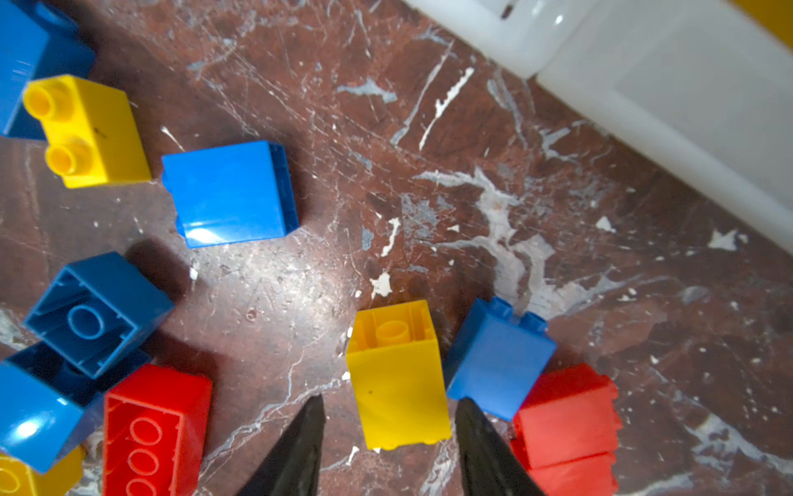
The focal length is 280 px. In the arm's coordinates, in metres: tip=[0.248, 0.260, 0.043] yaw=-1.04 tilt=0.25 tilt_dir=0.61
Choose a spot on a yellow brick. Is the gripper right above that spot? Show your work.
Yellow brick: at (392, 350)
Going straight down, the gripper lands at: (390, 399)
Error right in the image ≈ 0.001 m
Error up in the image ≈ 0.018 m
Image right, in the arm's axes = (cos(yaw), sin(yaw)) = (cos(-1.04), sin(-1.04)) = (0.506, -0.862)
Image up, in the arm's axes = (-sin(yaw), cos(yaw)) = (0.862, 0.506)
Move = error right × image right + error up × image up = 0.001 × (0.506, -0.862) + 0.018 × (0.862, 0.506) = (0.016, 0.008) m
Goal = tip + move = (0.248, 0.260) + (0.016, 0.008) = (0.264, 0.268) m
Distance to move = √(0.016² + 0.008²) = 0.018 m
Lined up (within 0.02 m)? 0.018 < 0.02, so yes
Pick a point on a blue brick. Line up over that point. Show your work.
Blue brick: at (502, 350)
Going straight down, the gripper lands at: (390, 399)
Error right in the image ≈ 0.045 m
Error up in the image ≈ 0.009 m
Image right, in the arm's axes = (cos(yaw), sin(yaw)) = (cos(-1.04), sin(-1.04)) = (0.506, -0.862)
Image up, in the arm's axes = (-sin(yaw), cos(yaw)) = (0.862, 0.506)
Move = error right × image right + error up × image up = 0.045 × (0.506, -0.862) + 0.009 × (0.862, 0.506) = (0.031, -0.034) m
Goal = tip + move = (0.248, 0.260) + (0.031, -0.034) = (0.279, 0.226) m
Distance to move = √(0.031² + (-0.034)²) = 0.046 m
Lined up before moving (within 0.02 m)? 0.046 ≥ 0.02, so no
